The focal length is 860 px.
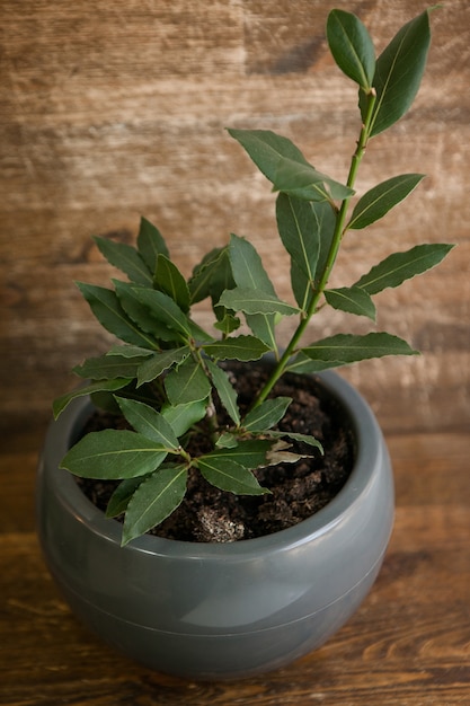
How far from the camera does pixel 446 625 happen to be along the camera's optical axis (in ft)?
3.03

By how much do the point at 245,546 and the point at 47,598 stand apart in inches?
13.6

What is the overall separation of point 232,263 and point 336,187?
0.17 meters

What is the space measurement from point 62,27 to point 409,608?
0.72 meters

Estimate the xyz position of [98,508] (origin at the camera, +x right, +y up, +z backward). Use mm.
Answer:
(-122, -139, -766)

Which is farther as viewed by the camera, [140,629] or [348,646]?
[348,646]

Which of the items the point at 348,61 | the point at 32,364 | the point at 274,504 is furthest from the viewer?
the point at 32,364

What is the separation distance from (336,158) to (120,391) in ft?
1.30

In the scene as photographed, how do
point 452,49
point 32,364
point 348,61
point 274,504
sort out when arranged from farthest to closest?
point 32,364 > point 452,49 > point 274,504 > point 348,61

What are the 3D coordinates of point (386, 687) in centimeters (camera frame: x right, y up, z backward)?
(15, -34, -86)

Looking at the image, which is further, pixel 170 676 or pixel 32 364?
pixel 32 364

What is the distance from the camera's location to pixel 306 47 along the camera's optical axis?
0.92 metres

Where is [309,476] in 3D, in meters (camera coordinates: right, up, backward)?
(0.07, -0.11, -0.79)

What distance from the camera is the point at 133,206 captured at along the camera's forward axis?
101 centimetres

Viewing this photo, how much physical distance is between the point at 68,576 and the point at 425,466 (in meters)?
0.54

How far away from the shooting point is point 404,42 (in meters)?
0.65

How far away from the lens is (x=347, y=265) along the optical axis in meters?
1.07

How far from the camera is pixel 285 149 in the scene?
0.69 metres

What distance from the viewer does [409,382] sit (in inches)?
46.3

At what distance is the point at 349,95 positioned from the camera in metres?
0.95

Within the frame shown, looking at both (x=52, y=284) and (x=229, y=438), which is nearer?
(x=229, y=438)

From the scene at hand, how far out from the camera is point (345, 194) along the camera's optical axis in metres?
0.59

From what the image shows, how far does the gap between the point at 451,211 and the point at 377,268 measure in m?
0.34
